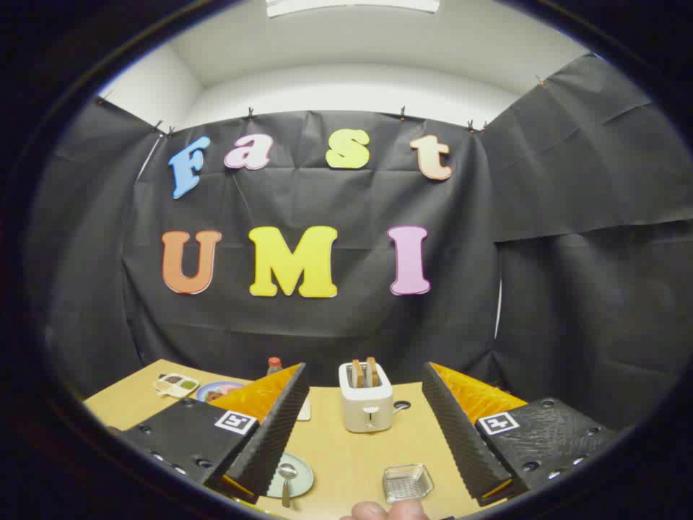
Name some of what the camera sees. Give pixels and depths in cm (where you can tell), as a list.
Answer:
- bottle (274, 365): 50.7 cm
- wire cutlery holder (407, 482)
- round pale plate (303, 471)
- blue plate (216, 391): 55.1 cm
- wooden table (349, 455)
- small sectioned tray (176, 385)

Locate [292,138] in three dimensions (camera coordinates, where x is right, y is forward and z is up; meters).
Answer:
(-0.273, 0.948, 0.664)

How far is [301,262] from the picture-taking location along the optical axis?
87.6 cm

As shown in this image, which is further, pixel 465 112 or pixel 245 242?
pixel 465 112

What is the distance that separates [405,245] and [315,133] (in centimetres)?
75.1

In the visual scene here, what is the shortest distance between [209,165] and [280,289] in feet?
2.588

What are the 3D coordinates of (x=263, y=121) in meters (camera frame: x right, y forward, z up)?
(-0.459, 0.954, 0.829)

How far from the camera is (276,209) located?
89.5 centimetres

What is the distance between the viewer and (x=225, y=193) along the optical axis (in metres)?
0.889

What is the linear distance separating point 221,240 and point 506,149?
1304mm

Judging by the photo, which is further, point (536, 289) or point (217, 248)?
point (217, 248)

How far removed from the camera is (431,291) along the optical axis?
87.0 centimetres

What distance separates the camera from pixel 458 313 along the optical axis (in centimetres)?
82.9

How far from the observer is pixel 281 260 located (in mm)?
873

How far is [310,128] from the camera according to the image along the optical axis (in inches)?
37.88

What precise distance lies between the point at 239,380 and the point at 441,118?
5.694 ft

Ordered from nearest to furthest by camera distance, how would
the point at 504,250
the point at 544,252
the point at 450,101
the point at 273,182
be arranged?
the point at 544,252 < the point at 504,250 < the point at 273,182 < the point at 450,101

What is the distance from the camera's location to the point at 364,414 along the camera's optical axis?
16.29 inches
